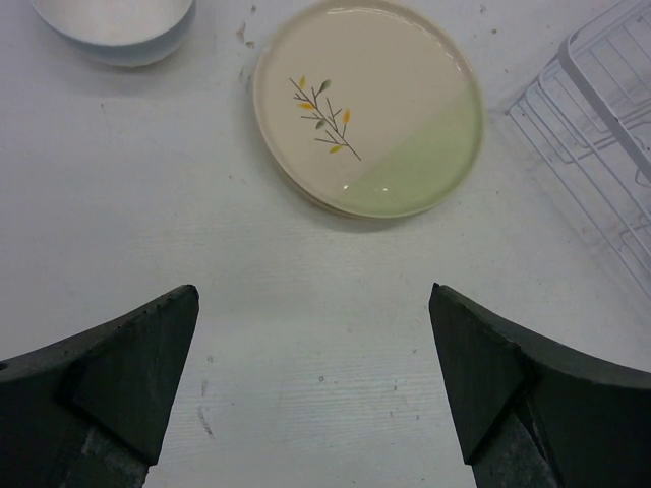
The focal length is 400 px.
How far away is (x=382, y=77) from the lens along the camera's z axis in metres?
0.355

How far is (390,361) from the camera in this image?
0.345m

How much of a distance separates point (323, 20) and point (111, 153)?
22.0 cm

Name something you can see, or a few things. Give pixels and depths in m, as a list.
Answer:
- bowl [117,26]: 0.348 m

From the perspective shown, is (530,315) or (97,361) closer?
(97,361)

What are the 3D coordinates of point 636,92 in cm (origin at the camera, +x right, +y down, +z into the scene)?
(34.8, -17.8, 44.9)

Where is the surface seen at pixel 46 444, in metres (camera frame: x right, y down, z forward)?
(-0.052, 0.036, 0.071)

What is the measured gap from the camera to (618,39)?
45.8 centimetres

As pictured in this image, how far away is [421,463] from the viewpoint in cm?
33.6

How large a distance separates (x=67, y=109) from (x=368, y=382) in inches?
13.55

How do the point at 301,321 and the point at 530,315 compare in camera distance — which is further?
the point at 530,315

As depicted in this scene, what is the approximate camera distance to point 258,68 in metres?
0.327

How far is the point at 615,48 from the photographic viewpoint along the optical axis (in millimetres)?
455

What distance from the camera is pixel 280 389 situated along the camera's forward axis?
12.77 inches

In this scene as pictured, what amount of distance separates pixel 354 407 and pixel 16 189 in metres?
0.326

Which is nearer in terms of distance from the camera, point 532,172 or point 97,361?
point 97,361

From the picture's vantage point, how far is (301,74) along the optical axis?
0.340 m

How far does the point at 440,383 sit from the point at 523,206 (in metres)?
0.193
